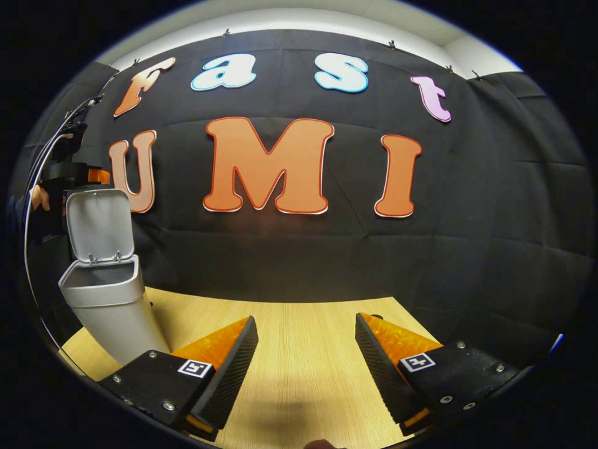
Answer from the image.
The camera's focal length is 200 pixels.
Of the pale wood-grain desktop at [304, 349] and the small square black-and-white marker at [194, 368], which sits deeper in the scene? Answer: pale wood-grain desktop
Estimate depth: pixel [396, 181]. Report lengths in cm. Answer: 54.6
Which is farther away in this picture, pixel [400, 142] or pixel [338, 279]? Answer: pixel [338, 279]
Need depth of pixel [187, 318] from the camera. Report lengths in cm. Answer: 51.2
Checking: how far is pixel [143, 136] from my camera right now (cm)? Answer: 44.1
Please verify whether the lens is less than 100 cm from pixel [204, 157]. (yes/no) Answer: Yes.
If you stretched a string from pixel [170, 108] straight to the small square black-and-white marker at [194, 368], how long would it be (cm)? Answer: 73.2
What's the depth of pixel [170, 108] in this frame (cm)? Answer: 44.2
